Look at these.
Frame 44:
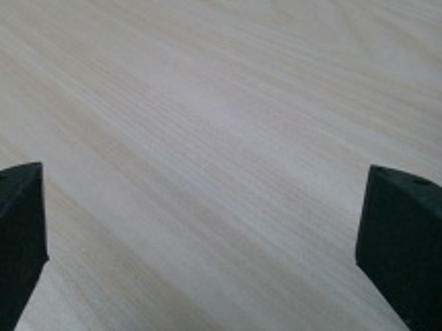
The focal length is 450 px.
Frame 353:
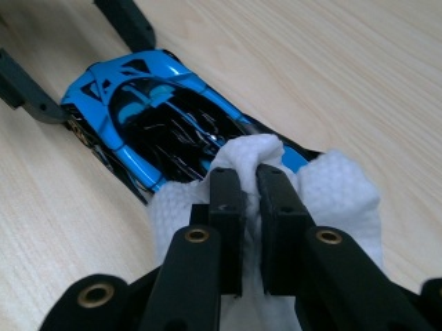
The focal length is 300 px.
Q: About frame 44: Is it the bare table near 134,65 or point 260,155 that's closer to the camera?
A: Point 260,155.
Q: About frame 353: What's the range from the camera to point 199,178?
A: 12.1 cm.
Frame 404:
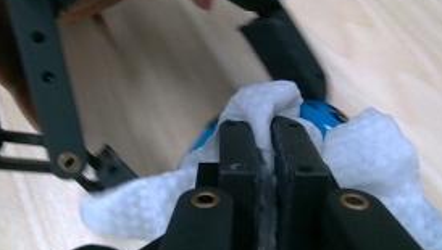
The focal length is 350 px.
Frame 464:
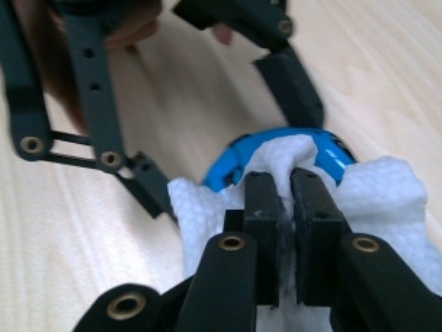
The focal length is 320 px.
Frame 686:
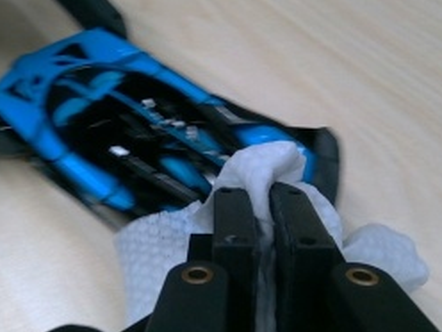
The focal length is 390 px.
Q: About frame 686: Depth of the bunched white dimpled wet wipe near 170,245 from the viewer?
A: 10.0 cm.
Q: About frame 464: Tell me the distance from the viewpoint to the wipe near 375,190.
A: 8.7 cm.
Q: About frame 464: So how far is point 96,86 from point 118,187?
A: 6.3 cm.
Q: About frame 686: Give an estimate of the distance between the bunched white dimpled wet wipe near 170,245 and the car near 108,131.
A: 6.0 cm.
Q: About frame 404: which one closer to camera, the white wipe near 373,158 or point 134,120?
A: The white wipe near 373,158.
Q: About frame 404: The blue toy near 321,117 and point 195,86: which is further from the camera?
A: Point 195,86.
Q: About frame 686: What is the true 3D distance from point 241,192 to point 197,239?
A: 1.7 cm.
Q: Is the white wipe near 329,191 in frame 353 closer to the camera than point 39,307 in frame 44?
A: Yes.
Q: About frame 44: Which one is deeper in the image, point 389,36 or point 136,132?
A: Point 389,36.
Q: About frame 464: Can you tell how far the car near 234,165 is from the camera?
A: 12.5 cm.
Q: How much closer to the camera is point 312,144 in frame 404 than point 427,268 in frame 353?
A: 6.1 cm.
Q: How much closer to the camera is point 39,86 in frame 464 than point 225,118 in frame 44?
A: 7.8 cm.
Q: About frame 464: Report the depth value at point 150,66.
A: 18.8 cm.
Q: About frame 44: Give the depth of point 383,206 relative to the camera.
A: 9.6 cm.
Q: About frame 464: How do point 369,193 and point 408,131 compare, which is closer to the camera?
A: Point 369,193.
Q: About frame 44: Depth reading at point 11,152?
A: 16.9 cm.
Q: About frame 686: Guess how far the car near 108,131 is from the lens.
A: 14.2 cm.
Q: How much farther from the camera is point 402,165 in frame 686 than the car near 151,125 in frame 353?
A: 2.7 cm.
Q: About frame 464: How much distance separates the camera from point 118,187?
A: 15.4 cm.
